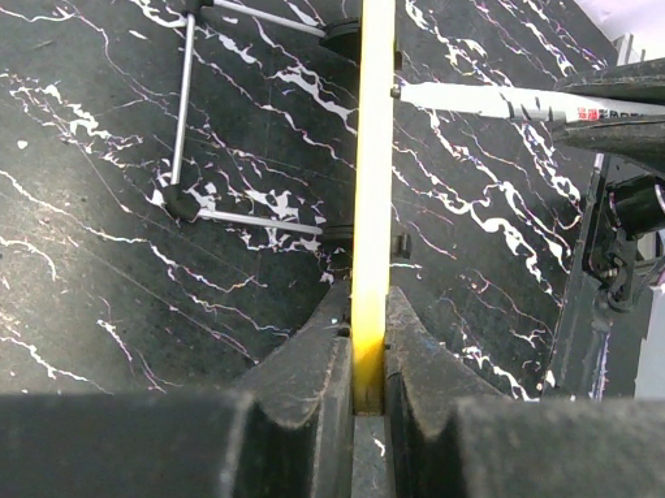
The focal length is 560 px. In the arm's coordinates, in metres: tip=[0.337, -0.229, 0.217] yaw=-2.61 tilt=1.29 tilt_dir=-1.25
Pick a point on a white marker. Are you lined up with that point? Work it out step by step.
White marker: at (495, 102)
Spot straight below the gripper: (154, 362)
Error right in the image: about 0.039 m
Error up in the image: about 0.066 m
Image right, in the arm's axes = (cos(yaw), sin(yaw)) = (cos(-2.61), sin(-2.61)) = (-0.862, -0.507)
Image up, in the arm's axes = (-sin(yaw), cos(yaw)) = (0.507, -0.862)
Move = error right * image right + error up * image up = 0.039 * (-0.862, -0.507) + 0.066 * (0.507, -0.862) = (0.000, -0.077) m
Goal = tip + move = (0.337, -0.229) + (0.000, -0.077) = (0.337, -0.306) m
Length of the move = sqrt(0.000^2 + (-0.077)^2) = 0.077 m
Lined up (within 0.02 m)? 0.077 >= 0.02, so no
